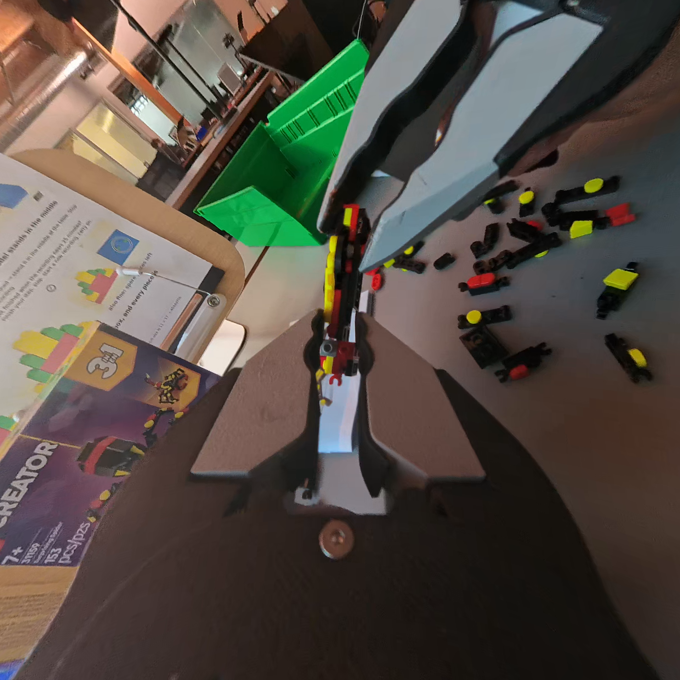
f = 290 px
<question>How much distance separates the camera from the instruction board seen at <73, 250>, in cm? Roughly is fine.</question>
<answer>27 cm</answer>
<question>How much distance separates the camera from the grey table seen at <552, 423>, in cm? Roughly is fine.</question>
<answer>13 cm</answer>
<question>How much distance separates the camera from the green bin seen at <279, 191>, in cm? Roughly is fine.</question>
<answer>57 cm</answer>
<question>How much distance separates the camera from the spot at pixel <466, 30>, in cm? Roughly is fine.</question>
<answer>11 cm</answer>
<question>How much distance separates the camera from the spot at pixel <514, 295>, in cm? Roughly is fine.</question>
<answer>17 cm</answer>
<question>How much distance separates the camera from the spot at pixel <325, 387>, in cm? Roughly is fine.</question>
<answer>23 cm</answer>
